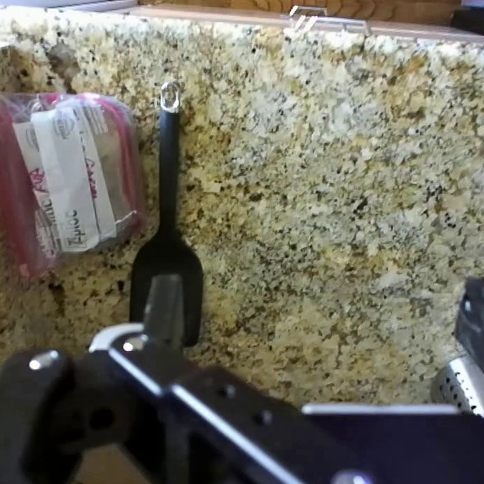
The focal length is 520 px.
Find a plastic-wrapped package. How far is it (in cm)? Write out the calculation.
Location: (56, 138)
Edge pixels: (45, 93), (87, 251)
Apparent span = √((87 − 45)² + (251 − 93)²) = 163 px
Physical span ≈ 17.4 cm
Distance from the camera = focal length × physical span ÷ apparent span = 520 × 17.4 ÷ 163 = 55.5 cm
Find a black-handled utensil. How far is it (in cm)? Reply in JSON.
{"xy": [165, 257], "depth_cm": 66.2}
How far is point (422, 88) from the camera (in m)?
0.547
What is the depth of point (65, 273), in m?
0.694
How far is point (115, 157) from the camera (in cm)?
56.4
